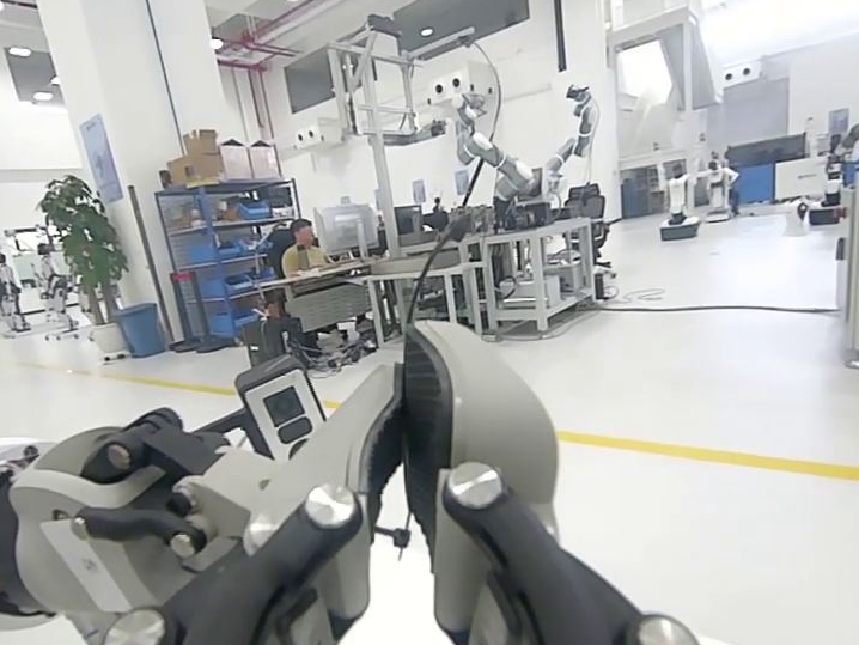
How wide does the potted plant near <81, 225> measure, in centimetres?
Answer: approx. 49.9 centimetres
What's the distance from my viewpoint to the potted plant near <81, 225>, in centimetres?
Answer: approx. 457.4 centimetres
